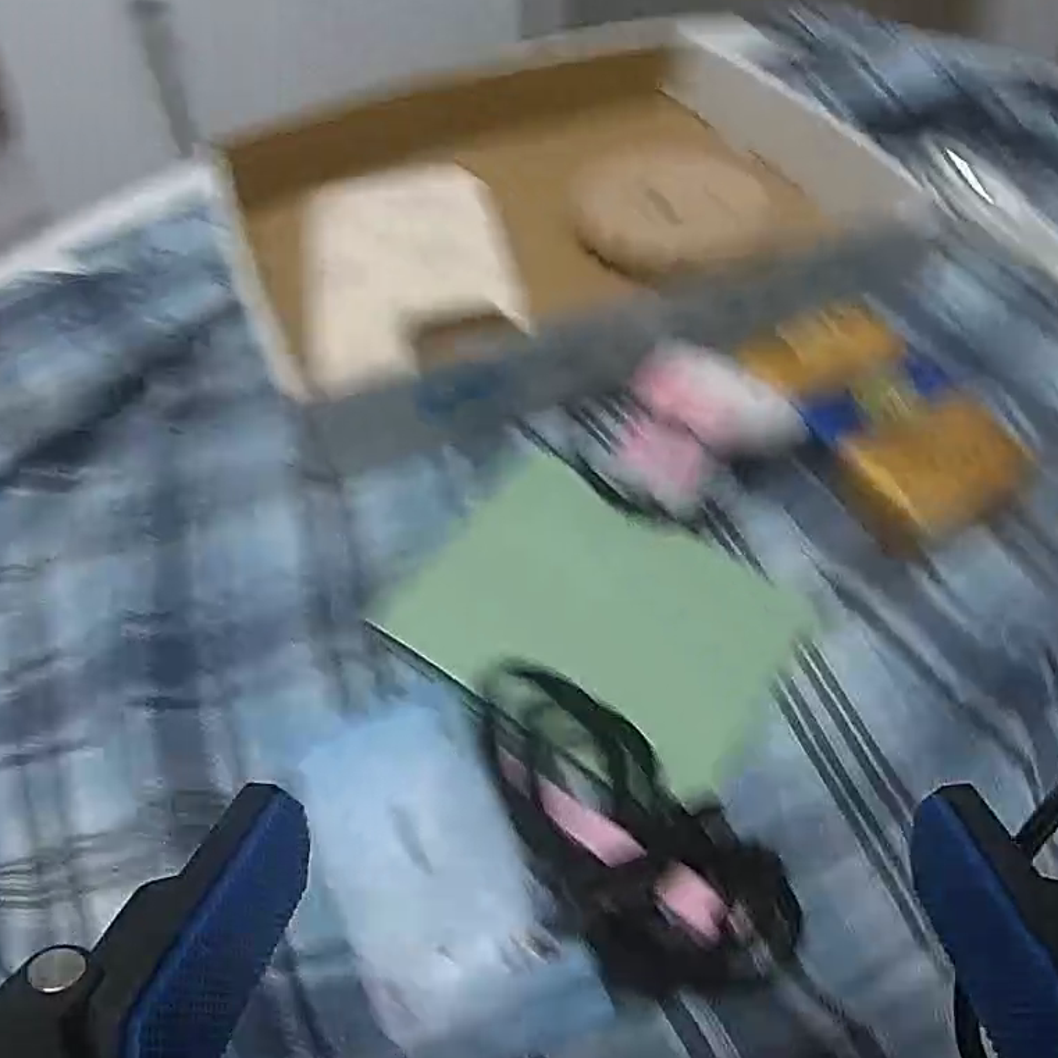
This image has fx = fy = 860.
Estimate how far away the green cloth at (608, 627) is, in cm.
22.5
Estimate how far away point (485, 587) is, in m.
0.219
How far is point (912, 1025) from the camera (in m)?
0.159
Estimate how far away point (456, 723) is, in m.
0.178
